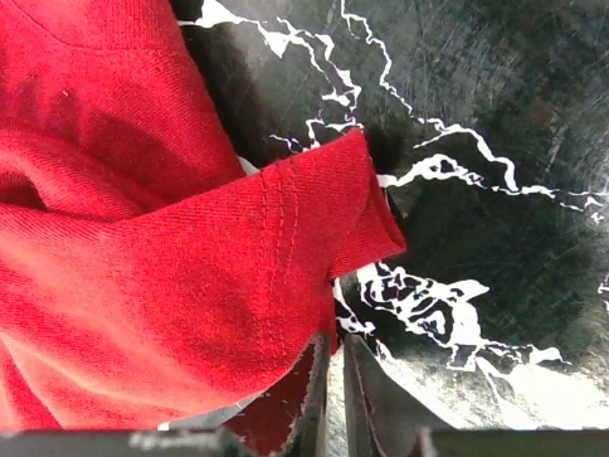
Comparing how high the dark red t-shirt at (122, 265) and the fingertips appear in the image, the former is higher.
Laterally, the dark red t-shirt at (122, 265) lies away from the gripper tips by 2.0 inches left.
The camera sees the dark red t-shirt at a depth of 4.6 inches.
